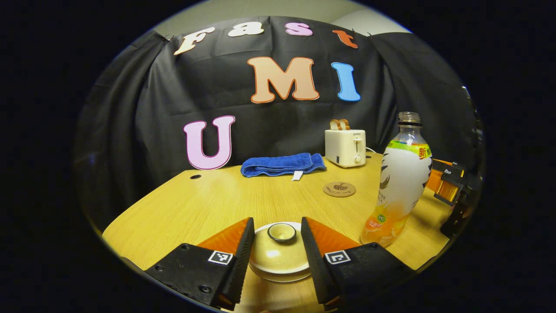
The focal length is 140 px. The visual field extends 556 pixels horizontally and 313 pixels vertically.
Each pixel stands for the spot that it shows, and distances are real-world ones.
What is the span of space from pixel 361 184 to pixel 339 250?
0.327 m

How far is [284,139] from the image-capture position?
0.674m

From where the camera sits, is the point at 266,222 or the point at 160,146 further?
the point at 160,146

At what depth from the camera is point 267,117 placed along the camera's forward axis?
0.635 m

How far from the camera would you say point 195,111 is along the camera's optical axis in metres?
0.593

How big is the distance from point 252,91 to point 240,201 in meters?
0.564

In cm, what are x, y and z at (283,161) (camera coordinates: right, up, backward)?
(2.6, -1.5, -57.4)

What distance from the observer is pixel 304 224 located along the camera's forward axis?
0.135m

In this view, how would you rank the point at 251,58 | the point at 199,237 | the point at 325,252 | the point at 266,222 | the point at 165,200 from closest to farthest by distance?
the point at 325,252, the point at 199,237, the point at 266,222, the point at 165,200, the point at 251,58

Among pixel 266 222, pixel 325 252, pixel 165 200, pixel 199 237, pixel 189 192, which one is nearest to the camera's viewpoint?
pixel 325 252

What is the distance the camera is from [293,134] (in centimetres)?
67.1

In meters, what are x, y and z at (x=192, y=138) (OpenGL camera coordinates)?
(-0.435, 0.111, -0.618)

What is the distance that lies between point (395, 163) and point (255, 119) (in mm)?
620

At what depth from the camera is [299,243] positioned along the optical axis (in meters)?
0.117

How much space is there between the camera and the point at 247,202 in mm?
314

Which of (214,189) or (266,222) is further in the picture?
(214,189)

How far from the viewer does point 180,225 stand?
0.645 ft

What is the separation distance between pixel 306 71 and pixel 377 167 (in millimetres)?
618

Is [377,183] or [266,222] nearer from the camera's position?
[266,222]

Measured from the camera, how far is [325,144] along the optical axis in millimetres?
680

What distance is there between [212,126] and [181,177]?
0.320 meters

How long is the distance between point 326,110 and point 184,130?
740 millimetres

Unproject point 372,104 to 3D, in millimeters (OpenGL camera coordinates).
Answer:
(534, 340, -587)
